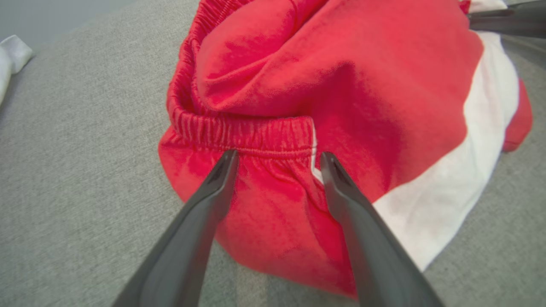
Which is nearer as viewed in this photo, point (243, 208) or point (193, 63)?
point (243, 208)

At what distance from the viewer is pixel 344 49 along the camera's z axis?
8.0 centimetres

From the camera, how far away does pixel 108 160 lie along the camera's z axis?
11.7cm

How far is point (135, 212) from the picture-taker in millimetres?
102

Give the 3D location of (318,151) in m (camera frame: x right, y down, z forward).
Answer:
(0.022, 0.002, 0.098)

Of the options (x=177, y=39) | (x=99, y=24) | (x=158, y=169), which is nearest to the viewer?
(x=158, y=169)

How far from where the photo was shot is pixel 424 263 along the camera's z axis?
0.082 metres

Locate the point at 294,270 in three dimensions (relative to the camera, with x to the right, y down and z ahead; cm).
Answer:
(0.9, 4.9, 8.1)

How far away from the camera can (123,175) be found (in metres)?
0.112

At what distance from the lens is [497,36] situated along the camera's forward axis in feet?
0.417

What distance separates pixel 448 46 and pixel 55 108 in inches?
9.79

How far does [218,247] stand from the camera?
93 mm

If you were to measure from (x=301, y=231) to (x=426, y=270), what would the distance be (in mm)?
57

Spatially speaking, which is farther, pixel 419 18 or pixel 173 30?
pixel 173 30

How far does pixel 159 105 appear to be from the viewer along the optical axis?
0.133 meters

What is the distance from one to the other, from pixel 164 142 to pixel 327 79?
0.277 ft

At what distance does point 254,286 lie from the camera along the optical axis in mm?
87

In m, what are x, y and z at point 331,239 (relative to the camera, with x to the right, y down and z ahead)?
(0.025, 0.038, 0.085)

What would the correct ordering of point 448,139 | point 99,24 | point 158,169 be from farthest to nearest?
point 99,24 > point 158,169 > point 448,139

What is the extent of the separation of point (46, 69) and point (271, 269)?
9.65 inches

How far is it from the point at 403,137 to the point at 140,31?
21.9 centimetres

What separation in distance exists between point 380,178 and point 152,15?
0.239 m

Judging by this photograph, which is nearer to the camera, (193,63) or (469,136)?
(469,136)
